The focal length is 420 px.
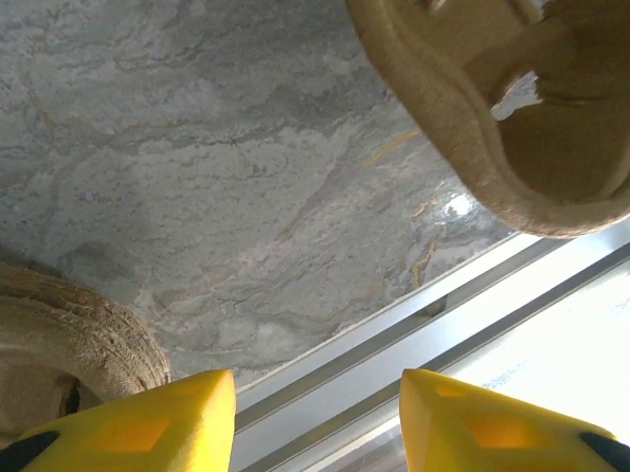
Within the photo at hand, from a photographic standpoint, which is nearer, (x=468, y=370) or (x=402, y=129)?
(x=402, y=129)

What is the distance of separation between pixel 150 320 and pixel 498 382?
17.5 centimetres

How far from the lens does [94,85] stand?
0.134 metres

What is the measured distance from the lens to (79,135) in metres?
0.137

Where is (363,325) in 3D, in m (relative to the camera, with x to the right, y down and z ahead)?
(0.022, 0.040, 0.187)

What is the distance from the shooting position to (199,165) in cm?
15.0

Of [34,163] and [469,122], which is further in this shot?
[34,163]

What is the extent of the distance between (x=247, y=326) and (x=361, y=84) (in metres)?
0.106

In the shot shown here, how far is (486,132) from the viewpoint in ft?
0.307

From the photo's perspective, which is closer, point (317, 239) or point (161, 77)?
point (161, 77)

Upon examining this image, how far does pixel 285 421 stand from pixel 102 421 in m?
0.137

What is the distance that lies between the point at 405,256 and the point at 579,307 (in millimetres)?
108

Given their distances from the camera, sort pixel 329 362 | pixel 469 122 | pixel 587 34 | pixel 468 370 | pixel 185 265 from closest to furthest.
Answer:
pixel 469 122, pixel 587 34, pixel 185 265, pixel 329 362, pixel 468 370

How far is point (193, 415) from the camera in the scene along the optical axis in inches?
2.72

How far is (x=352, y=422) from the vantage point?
20.0cm

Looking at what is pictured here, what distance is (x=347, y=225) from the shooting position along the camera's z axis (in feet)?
0.561

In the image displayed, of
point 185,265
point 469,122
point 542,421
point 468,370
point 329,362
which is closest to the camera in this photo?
point 542,421

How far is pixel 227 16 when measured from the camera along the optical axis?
138mm

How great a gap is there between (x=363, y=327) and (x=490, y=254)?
0.223 ft

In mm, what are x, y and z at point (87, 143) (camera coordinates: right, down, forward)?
(-77, -31, 138)

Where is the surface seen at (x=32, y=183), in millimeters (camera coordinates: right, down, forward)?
(-95, -18, 138)

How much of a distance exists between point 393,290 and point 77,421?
140mm

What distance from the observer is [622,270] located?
0.215 m
